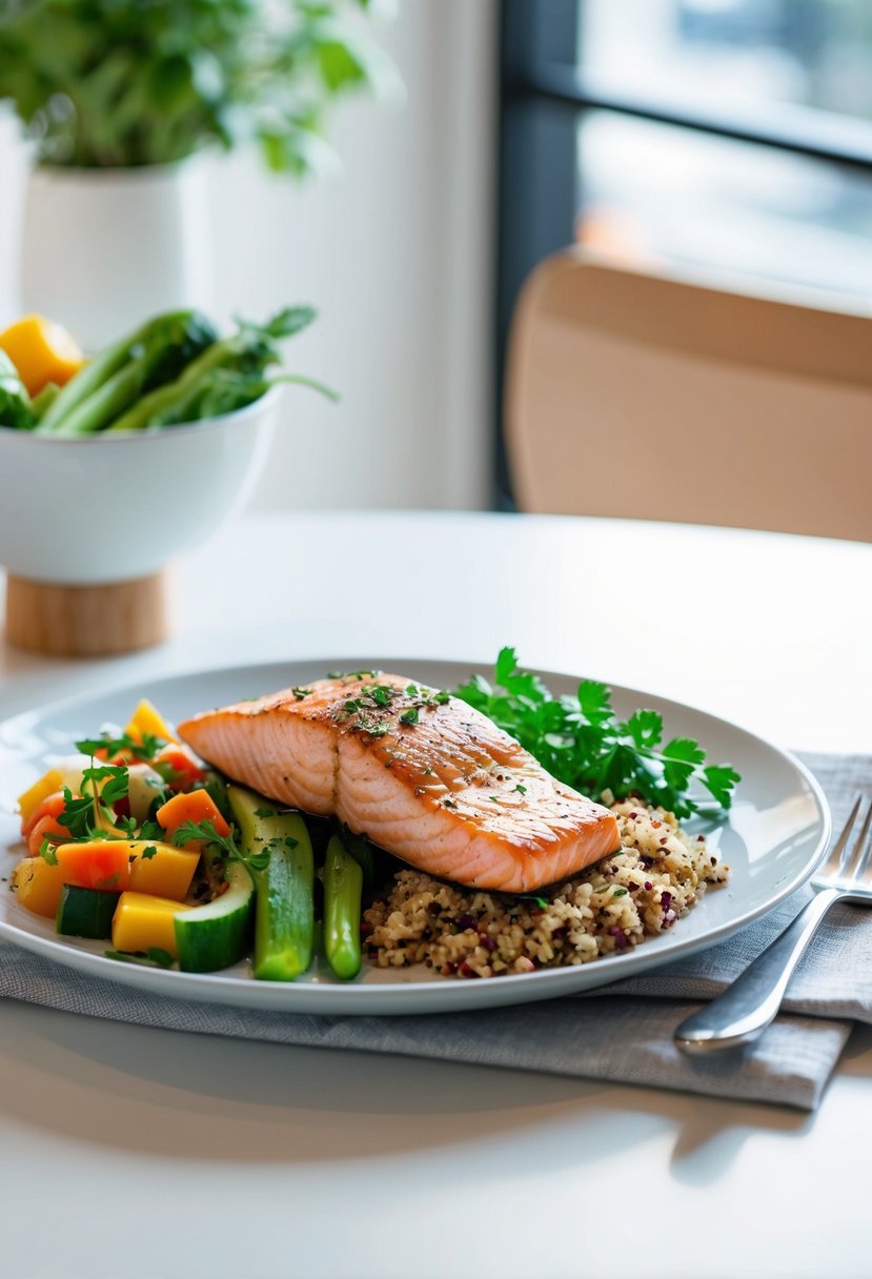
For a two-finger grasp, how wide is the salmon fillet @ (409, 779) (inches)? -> 2.1 in
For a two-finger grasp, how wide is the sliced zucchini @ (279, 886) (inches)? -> 0.7 in
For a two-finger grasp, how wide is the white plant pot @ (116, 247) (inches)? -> 5.0 in
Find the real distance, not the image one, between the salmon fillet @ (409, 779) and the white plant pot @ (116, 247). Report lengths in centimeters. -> 82.2 cm
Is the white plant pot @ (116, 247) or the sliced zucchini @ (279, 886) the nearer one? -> the sliced zucchini
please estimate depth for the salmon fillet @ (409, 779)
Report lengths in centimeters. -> 77.9 cm
